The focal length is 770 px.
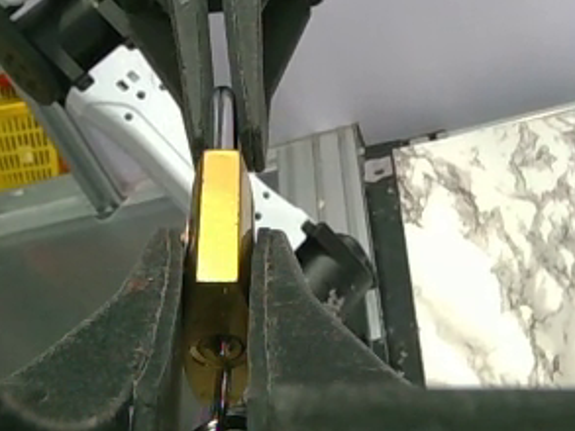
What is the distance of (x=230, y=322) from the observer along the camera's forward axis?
12.3cm

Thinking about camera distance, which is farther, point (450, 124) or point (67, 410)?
point (450, 124)

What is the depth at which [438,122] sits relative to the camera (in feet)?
2.809

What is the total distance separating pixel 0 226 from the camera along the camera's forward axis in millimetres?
933

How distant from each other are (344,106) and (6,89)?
59.69 inches

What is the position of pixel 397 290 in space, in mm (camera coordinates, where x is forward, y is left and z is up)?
(705, -98, -66)

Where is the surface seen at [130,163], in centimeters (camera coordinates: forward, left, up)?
(89.4, 18.4, 6.2)

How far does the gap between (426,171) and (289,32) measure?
0.589 meters

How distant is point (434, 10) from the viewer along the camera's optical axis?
0.755m

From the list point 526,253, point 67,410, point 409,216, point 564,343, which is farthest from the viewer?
point 409,216

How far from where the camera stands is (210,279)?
0.392 feet

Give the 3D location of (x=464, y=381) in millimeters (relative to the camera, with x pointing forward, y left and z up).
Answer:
(626, -139, -129)

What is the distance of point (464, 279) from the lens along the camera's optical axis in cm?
69.0

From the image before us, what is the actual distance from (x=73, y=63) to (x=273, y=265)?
44.3 cm

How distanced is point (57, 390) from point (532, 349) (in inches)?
23.55

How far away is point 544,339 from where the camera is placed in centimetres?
62.9

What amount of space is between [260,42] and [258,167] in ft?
0.092

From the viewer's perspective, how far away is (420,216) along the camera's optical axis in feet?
2.464

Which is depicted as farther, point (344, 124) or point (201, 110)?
point (344, 124)

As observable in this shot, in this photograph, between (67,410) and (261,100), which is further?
(261,100)

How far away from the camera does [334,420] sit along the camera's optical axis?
40 millimetres

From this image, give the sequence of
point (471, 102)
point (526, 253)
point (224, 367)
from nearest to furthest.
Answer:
point (224, 367)
point (526, 253)
point (471, 102)

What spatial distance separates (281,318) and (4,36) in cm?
47.0
